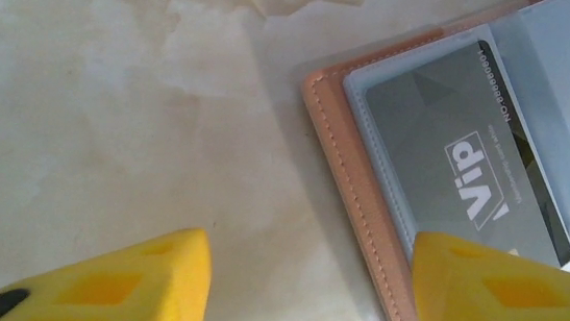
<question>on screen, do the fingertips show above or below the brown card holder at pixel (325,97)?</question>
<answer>Below.</answer>
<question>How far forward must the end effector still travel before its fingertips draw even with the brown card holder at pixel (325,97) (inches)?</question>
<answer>2.0 in forward.</answer>
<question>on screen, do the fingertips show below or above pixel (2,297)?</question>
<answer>Above.</answer>
